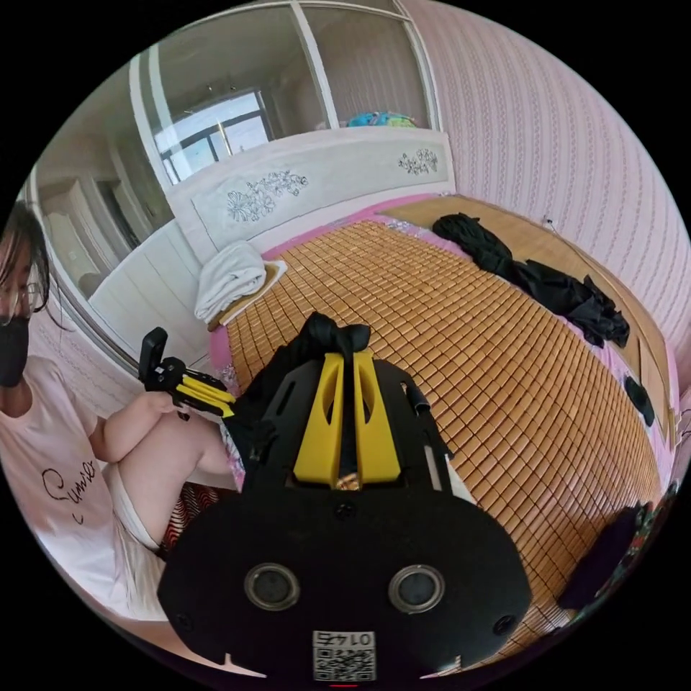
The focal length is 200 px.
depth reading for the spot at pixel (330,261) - 31in
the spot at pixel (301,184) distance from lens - 34in
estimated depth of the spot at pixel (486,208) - 41in
